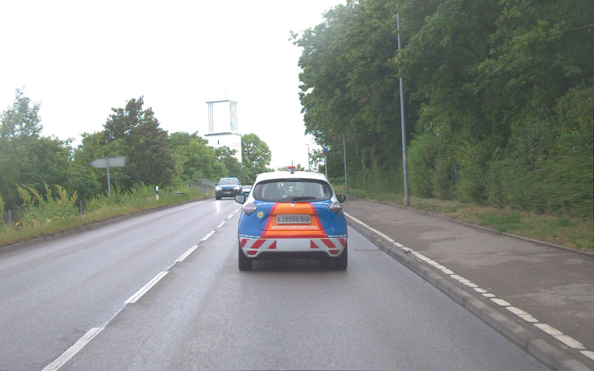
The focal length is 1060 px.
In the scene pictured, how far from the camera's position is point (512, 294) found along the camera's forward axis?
1197 centimetres

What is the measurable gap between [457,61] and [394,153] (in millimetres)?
31220

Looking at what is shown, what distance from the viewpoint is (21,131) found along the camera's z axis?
175ft

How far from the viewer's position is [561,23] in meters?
25.7

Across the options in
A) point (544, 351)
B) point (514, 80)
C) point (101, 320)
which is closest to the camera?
point (544, 351)

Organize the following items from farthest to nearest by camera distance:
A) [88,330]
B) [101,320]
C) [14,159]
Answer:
[14,159], [101,320], [88,330]

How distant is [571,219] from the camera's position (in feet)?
74.5

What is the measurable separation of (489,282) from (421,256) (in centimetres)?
445

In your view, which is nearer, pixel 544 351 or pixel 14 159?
pixel 544 351

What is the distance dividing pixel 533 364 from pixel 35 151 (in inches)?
1847

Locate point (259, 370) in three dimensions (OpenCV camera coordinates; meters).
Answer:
(-0.28, 1.45, 8.21)

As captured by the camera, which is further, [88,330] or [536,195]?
[536,195]

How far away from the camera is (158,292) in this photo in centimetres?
1363

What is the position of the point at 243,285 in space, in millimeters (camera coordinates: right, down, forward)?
(-714, 1431, 14677)

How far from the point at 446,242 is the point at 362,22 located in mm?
35094

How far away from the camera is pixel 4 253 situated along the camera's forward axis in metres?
20.9

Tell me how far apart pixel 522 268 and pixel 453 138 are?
2712 cm

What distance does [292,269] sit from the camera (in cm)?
1647

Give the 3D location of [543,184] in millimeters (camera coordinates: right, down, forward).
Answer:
(6136, 66, 26227)

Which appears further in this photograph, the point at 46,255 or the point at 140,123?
the point at 140,123

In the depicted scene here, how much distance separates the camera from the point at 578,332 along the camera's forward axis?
9269mm

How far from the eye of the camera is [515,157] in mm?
30363

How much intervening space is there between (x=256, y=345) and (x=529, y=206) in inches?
754
